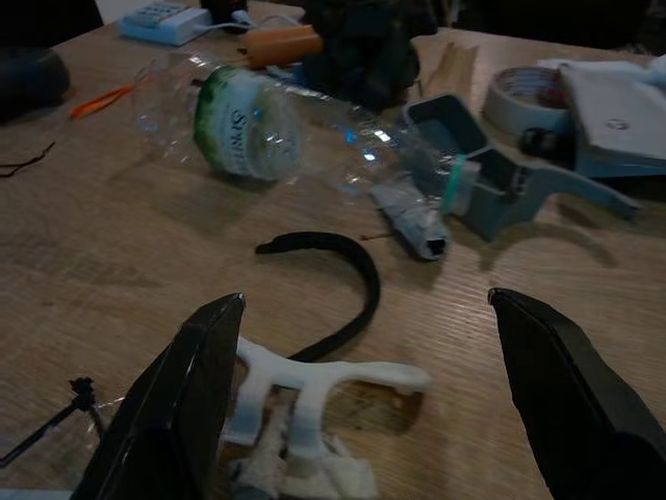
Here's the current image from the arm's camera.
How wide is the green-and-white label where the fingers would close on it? 7.2 cm
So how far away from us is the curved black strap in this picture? 24.1 cm
